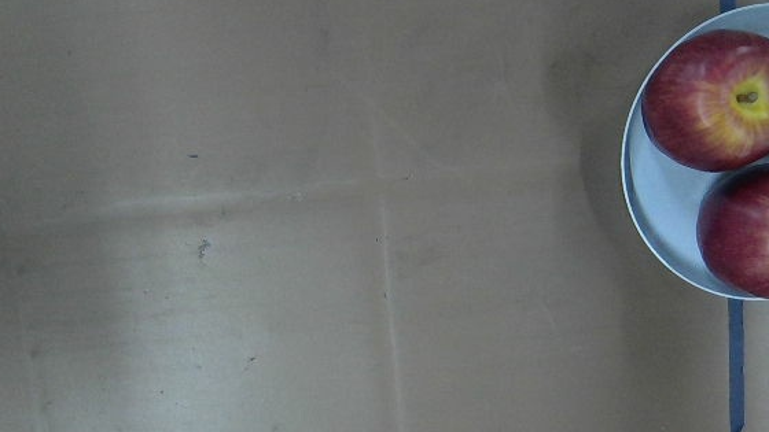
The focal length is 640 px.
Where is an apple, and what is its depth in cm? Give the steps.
Position in the image: (716, 99)
Edges: (716, 30), (716, 170)
Size in pixels = 170 - 30 = 140 px
True size ≈ 7.6 cm
Distance = focal length * true size / size in pixels = 640 * 7.6 / 140 = 34.7 cm
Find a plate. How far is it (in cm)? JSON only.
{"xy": [663, 191], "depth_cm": 40.8}
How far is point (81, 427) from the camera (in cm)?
44.4
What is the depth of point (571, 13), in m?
0.402
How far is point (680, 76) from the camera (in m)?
0.347
